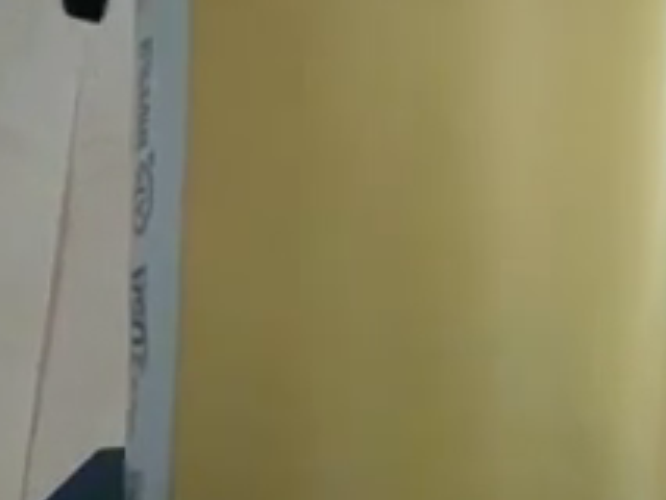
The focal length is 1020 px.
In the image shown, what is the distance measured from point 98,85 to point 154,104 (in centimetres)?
34.2

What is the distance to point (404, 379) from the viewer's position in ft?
0.216

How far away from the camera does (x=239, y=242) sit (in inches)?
2.73

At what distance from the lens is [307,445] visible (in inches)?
2.60

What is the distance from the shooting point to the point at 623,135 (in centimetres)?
7.2

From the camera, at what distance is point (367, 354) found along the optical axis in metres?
0.066

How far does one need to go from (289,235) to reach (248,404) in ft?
0.038

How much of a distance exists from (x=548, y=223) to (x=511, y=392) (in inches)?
0.45

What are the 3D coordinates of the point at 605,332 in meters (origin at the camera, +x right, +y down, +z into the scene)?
(0.018, 0.006, 0.070)

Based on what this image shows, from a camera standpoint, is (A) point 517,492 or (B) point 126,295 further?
(B) point 126,295

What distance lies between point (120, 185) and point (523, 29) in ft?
1.110

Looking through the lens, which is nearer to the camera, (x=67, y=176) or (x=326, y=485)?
(x=326, y=485)

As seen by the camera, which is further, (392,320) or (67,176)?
(67,176)

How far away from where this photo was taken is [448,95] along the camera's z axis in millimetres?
68

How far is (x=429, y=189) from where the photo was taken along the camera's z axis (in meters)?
0.067

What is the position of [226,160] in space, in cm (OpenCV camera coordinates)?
(-0.7, -0.6, 7.0)

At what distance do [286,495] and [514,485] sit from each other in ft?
0.049

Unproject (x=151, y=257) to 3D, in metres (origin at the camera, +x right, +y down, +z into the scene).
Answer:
(-0.014, 0.001, 0.075)

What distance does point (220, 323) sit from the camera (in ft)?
0.228

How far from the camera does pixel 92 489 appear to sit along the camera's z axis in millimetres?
86
